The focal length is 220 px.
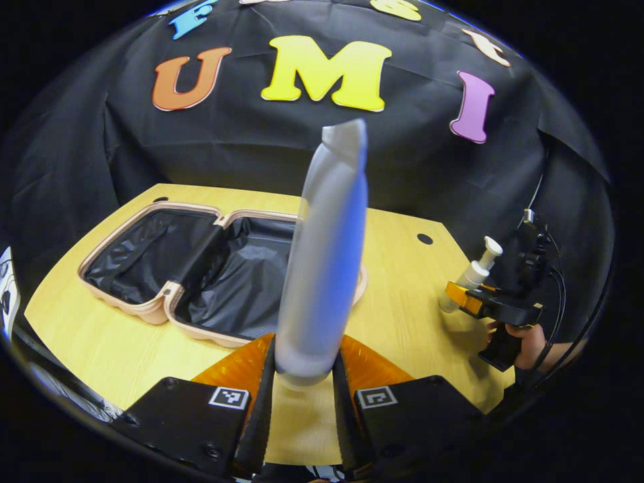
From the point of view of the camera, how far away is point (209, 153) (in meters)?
0.551

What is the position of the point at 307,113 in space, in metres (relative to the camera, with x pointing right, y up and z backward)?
(-0.032, 0.389, -0.473)

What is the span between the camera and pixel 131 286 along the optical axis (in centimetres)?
22.3

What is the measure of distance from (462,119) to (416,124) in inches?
6.59

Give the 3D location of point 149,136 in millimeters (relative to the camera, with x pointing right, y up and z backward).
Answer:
(-600, 432, -475)

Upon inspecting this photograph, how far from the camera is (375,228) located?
0.568m

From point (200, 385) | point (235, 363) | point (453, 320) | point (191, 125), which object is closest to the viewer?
point (200, 385)

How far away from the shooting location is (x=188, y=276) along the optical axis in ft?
0.860

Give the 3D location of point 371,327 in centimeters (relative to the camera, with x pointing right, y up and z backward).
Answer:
(8.2, -15.5, -31.0)

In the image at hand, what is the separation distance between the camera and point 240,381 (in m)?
0.073

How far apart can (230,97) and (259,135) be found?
6.81 inches

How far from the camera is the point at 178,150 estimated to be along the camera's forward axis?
532 millimetres

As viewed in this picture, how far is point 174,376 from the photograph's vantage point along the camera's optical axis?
0.175 m

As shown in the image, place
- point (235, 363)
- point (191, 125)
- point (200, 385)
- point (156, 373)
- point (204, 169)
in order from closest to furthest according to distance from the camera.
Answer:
point (200, 385), point (235, 363), point (156, 373), point (191, 125), point (204, 169)

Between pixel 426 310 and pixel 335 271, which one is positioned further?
pixel 426 310

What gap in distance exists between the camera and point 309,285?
0.279 feet

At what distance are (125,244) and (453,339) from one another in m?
0.667

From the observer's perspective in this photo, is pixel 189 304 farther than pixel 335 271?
Yes

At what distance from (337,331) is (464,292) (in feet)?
0.924

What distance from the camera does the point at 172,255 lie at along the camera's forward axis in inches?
12.03

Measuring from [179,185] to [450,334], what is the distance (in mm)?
927

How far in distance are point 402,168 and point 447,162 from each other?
0.515 ft
